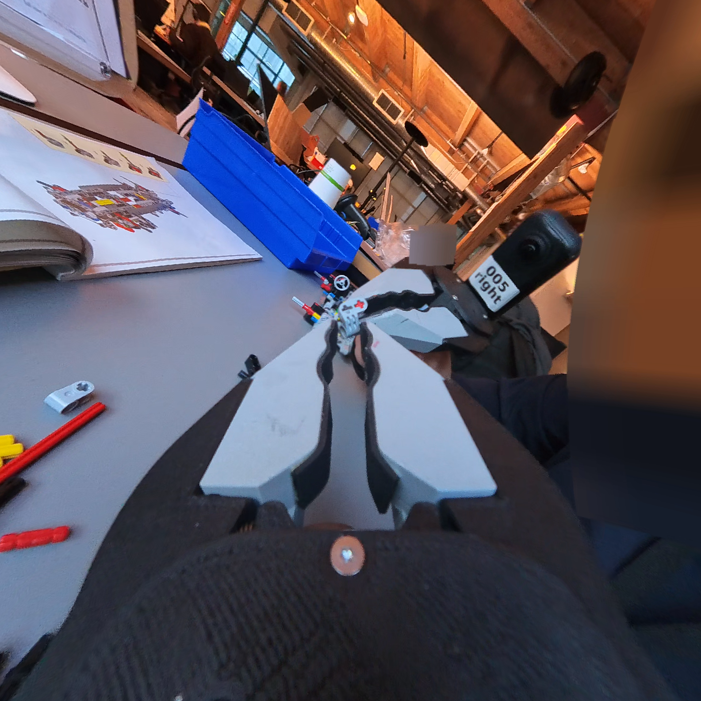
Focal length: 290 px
* **the grey connector at 70,394 to the blue bin at 265,205 straight line:** 41.4 centimetres
* **distance from camera to the blue bin at 265,205:** 46.0 centimetres
* **the red rod at 53,440 z distance from camera:** 11.4 centimetres
* **estimated depth of the spot at 195,50:** 340.2 centimetres
* **camera range to the grey connector at 70,394:** 12.6 centimetres
* **the spot at 467,458 range from camera:** 7.1 centimetres
* **measured depth of the spot at 540,453:** 35.5 centimetres
* **camera depth of the spot at 151,13:** 304.9 centimetres
